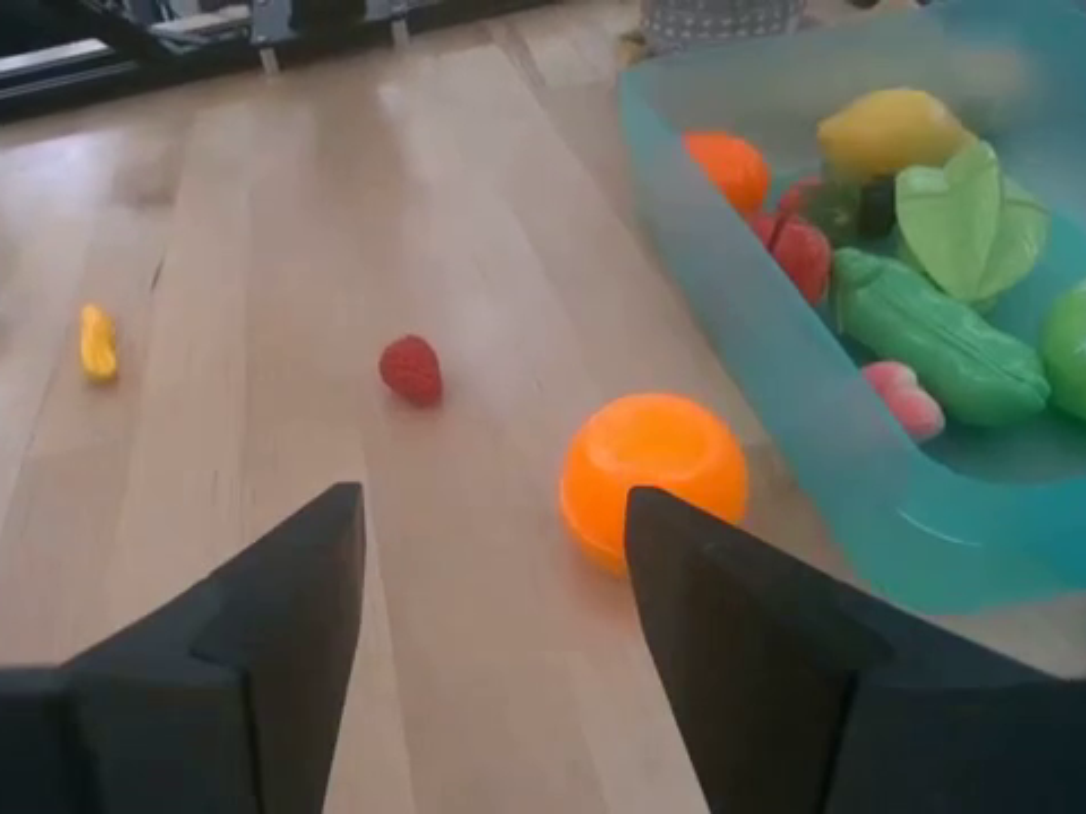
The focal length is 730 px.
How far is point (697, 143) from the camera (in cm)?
32.9
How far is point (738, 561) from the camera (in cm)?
7.9
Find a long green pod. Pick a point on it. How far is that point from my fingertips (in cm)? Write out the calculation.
Where the fingertips would meet: pixel (506, 524), depth ~ 10.9 cm
Long green pod: pixel (937, 328), depth ~ 24.1 cm
Forward = object depth - fingertip depth = 24.1 - 10.9 = 13.2 cm
Right of the fingertips ~ 15.7 cm
Down from the fingertips ~ -4.2 cm
Total distance = sqrt(forward**2 + right**2 + down**2) = sqrt(13.2**2 + 15.7**2 + (-4.2)**2) = 20.9 cm
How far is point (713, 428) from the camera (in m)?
0.21
